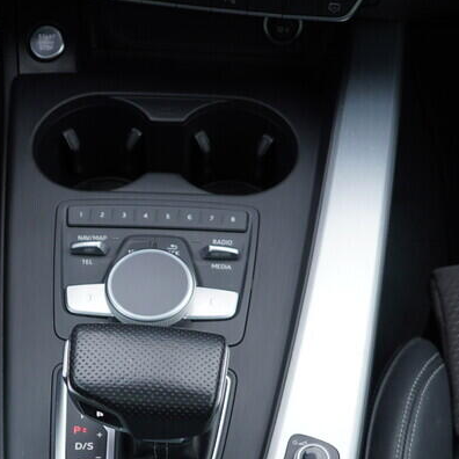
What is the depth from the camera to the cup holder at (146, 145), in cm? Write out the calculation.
Edge pixels: (32, 140), (296, 149)
Physical size across the line of sight: about 21.2 cm
Size in the image = sqrt((296 - 32)^2 + (149 - 140)^2) = 264 px
Focal length: about 1190 px
Distance = focal length * physical size / size in the image = 1190 * 21.2 / 264 = 95.6 cm
